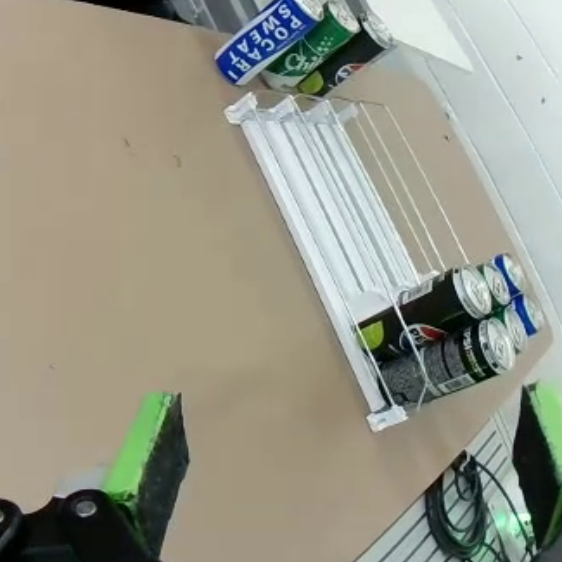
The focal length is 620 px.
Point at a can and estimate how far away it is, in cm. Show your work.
Location: (296, 12)
Edge pixels: (252, 18), (282, 51)
Span in pixels = sqrt((282 - 252)^2 + (51 - 18)^2) = 45 px
Real span: about 5.1 cm
Depth = focal length * real span / span in pixels = 620 * 5.1 / 45 = 70.3 cm
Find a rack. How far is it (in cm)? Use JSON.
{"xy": [341, 182], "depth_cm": 78.5}
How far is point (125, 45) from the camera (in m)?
0.615
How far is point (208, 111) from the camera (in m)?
0.664
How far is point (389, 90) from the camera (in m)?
1.076
